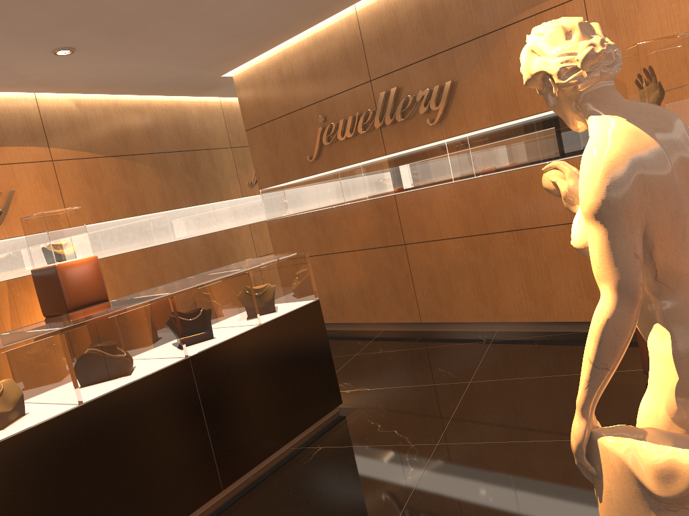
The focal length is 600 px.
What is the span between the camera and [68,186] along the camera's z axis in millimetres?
6600

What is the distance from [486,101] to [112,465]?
3.98 m

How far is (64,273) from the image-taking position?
18.4ft

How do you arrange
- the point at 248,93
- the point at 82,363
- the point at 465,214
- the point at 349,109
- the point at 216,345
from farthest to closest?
the point at 248,93 → the point at 349,109 → the point at 465,214 → the point at 216,345 → the point at 82,363

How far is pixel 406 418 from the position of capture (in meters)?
3.99

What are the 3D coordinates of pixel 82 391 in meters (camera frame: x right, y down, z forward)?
(-1.23, 0.62, 2.79)

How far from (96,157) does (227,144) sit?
2183mm

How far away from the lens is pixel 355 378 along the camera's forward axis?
5.11 meters

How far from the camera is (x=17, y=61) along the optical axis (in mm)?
5249

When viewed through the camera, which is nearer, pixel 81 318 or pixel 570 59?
pixel 570 59

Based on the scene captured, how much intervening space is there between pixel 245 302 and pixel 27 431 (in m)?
1.46

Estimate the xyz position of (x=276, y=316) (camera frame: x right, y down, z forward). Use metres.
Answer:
(-0.45, 0.39, 3.94)

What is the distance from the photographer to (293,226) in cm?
720

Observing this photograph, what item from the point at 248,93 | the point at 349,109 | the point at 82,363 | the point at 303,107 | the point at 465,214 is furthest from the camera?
the point at 248,93

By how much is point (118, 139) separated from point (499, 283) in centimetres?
480

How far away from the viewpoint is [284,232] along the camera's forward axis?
7336 millimetres

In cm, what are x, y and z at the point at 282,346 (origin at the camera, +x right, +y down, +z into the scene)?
(-41, 59, 395)

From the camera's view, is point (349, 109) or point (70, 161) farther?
point (70, 161)

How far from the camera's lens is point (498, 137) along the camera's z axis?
5104 millimetres

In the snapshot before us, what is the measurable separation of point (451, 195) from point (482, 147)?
0.55 metres

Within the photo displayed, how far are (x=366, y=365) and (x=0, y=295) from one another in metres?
3.67

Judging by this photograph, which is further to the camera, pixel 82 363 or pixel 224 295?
pixel 224 295

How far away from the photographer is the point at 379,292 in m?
6.46
